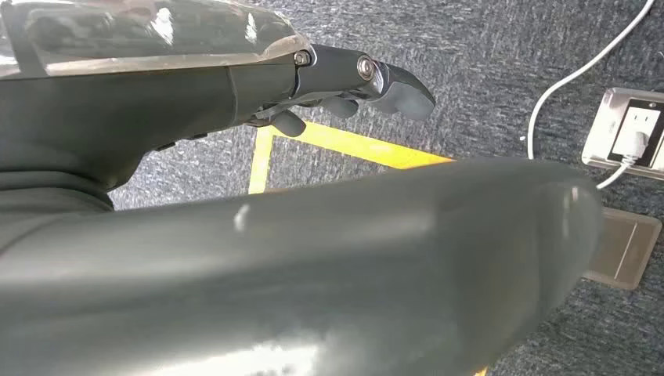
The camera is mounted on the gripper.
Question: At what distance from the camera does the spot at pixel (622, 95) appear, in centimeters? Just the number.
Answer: 53.4

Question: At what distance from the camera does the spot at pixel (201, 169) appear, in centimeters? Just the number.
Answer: 87.9

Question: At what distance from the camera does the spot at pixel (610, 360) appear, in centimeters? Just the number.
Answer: 59.0

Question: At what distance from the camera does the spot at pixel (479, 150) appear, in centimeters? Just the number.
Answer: 62.8

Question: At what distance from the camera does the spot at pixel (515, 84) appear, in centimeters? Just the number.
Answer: 59.2

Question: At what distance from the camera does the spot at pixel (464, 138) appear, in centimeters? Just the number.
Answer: 63.4

